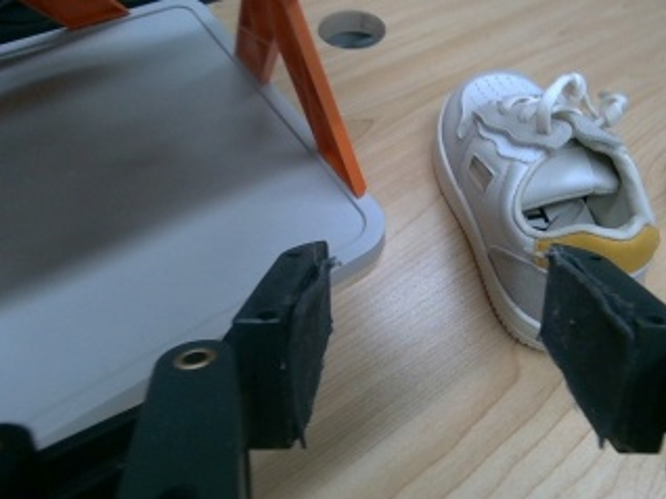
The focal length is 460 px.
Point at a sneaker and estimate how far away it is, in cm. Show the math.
Location: (533, 166)
Edges: (466, 231), (629, 159)
Span in the image = √((629 − 466)² + (231 − 159)²) = 178 px
True span ≈ 7.5 cm
Distance from the camera = focal length × true span / span in the image = 460 × 7.5 / 178 = 19.4 cm
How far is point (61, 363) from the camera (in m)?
0.18
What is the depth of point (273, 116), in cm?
26.3
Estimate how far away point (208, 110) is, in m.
0.26
